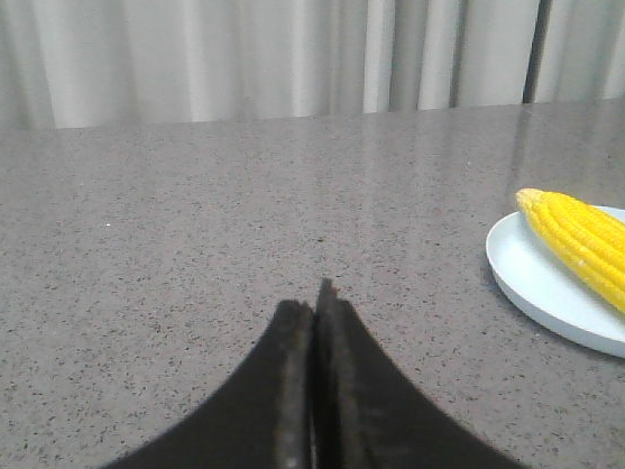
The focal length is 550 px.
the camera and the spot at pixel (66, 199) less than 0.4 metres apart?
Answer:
no
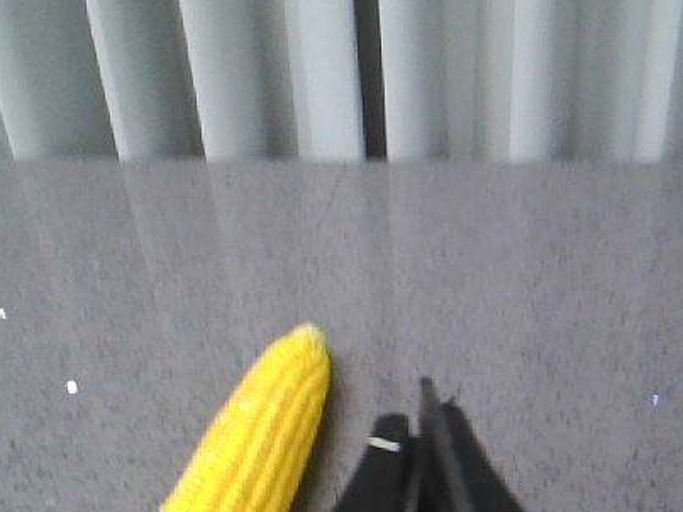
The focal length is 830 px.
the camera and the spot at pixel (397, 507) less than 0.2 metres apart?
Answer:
yes
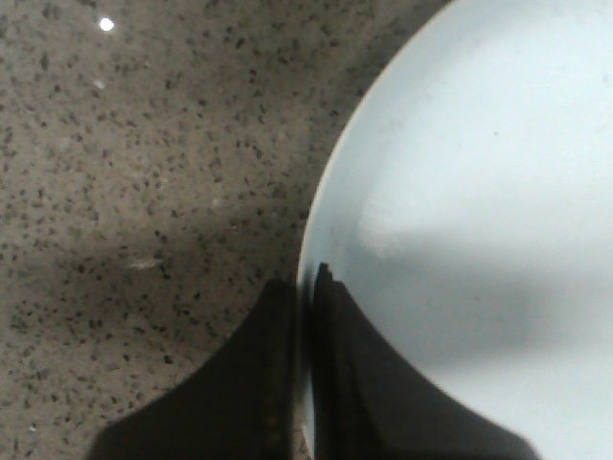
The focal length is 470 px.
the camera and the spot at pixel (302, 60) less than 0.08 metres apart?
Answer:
no
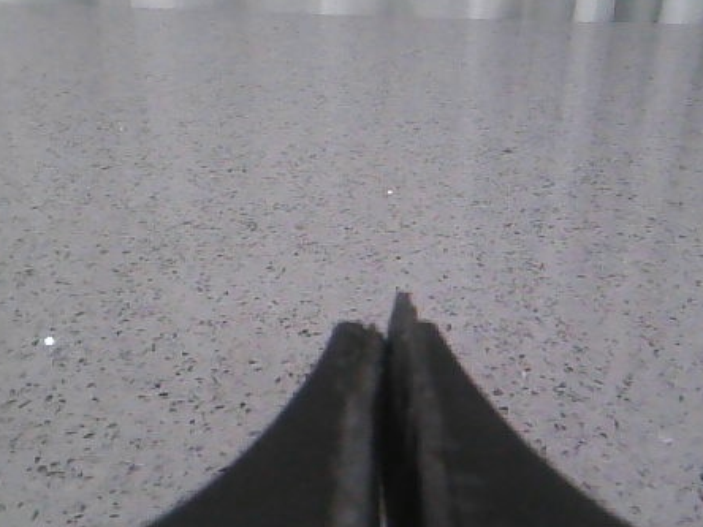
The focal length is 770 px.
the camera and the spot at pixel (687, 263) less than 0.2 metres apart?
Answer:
no
